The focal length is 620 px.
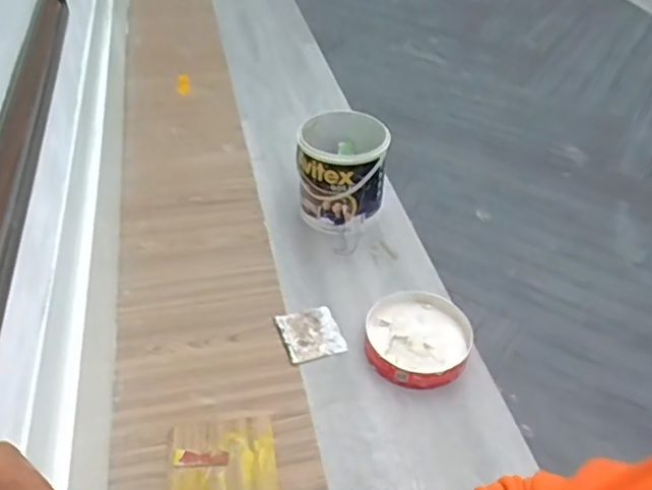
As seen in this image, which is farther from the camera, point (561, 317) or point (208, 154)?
point (208, 154)

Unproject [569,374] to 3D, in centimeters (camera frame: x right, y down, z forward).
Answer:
(39.8, 21.2, 100.5)

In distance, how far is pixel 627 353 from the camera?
3.434 ft

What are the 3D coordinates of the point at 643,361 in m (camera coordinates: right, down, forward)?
(0.533, 0.195, 1.032)

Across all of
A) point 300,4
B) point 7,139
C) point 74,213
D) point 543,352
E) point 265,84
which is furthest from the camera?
point 300,4

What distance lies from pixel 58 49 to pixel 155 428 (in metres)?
0.62

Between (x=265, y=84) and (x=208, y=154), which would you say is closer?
(x=208, y=154)

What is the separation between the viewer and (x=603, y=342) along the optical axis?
1.06 meters

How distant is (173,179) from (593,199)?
93.7cm

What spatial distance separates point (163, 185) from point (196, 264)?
0.882ft

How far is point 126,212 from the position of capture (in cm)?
129.6

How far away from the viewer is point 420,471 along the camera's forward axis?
880 millimetres

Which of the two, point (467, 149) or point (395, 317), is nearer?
point (395, 317)

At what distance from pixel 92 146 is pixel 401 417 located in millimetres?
732

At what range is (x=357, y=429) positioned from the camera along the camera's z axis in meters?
0.93

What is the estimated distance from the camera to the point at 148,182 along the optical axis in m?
1.38

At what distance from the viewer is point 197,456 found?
2.891 feet

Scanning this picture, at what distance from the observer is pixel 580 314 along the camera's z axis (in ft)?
3.62

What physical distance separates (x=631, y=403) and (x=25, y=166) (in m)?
0.93

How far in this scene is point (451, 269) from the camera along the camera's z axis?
46.89 inches

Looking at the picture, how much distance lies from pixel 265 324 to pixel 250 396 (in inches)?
6.07

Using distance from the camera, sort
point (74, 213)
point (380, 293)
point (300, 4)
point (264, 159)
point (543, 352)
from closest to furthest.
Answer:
point (74, 213), point (543, 352), point (380, 293), point (264, 159), point (300, 4)

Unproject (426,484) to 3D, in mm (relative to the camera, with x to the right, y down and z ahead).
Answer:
(141, 337, 866)
